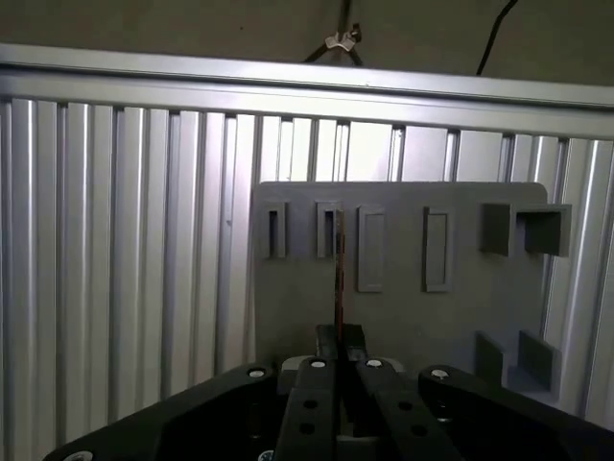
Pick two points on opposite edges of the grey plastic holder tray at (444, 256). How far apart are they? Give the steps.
Physical size ≈ 20.5 cm
Opposite edges: (255, 269), (540, 290)
Size in pixels = sqrt((540 - 255)^2 + (290 - 269)^2) = 286 px
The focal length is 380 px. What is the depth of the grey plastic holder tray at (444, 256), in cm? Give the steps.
Depth = focal length * physical size / size in pixels = 380 * 20.5 / 286 = 27.2 cm
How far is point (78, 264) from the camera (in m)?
0.28
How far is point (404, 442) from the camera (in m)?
0.08
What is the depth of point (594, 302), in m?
0.28
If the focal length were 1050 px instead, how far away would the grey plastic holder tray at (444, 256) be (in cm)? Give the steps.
Depth = focal length * physical size / size in pixels = 1050 * 20.5 / 286 = 75.3 cm
